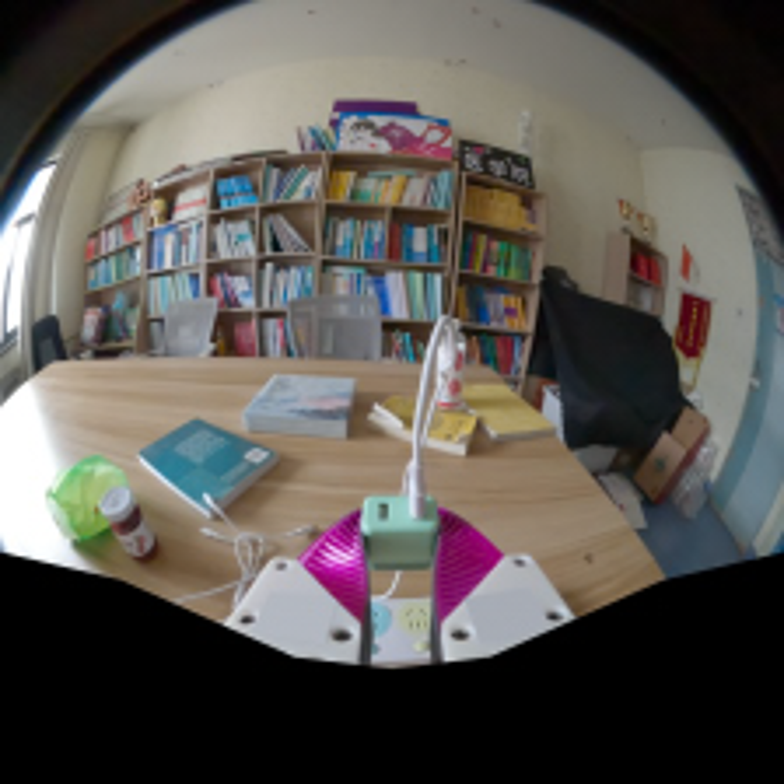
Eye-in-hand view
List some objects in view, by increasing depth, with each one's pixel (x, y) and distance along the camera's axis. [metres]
white power strip: [400, 628]; 0.215 m
white cable: [250, 547]; 0.309 m
teal book: [194, 460]; 0.422 m
yellow book: [453, 432]; 0.579 m
light blue book: [288, 404]; 0.588 m
yellow book: [502, 411]; 0.691 m
wooden bookshelf: [187, 197]; 1.431 m
gray mesh chair: [348, 327]; 1.459 m
cardboard box: [596, 460]; 1.617 m
gray mesh chair: [187, 323]; 1.618 m
wooden bookshelf: [498, 222]; 1.702 m
wooden bookshelf: [621, 285]; 1.918 m

